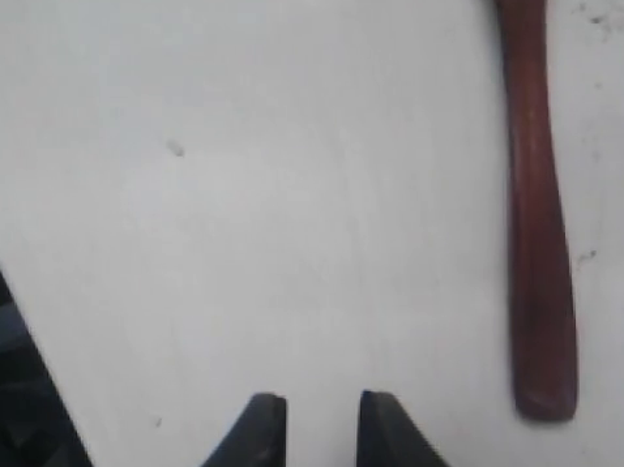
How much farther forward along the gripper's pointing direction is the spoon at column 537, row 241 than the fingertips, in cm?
3.2 cm
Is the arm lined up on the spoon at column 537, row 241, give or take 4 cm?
no
